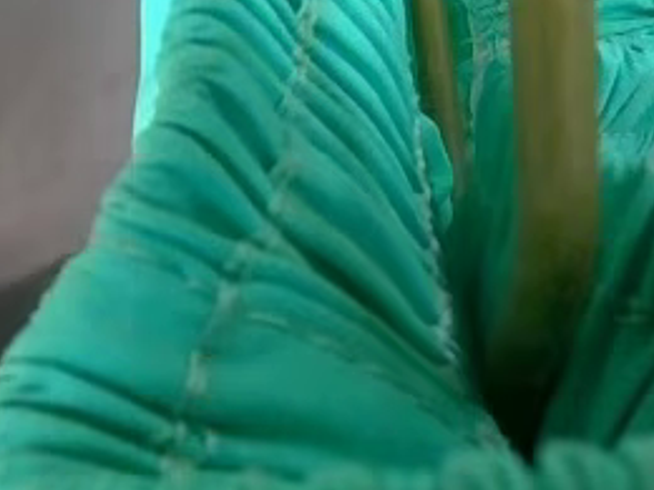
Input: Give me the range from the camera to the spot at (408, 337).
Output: 7.6 cm.
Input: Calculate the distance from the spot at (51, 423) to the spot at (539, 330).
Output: 3.8 cm.
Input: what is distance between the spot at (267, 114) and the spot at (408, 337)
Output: 2.0 cm.
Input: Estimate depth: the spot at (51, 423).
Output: 6.5 cm.
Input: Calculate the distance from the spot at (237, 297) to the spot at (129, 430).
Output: 1.2 cm.
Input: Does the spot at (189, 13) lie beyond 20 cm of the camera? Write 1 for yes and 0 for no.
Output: 0
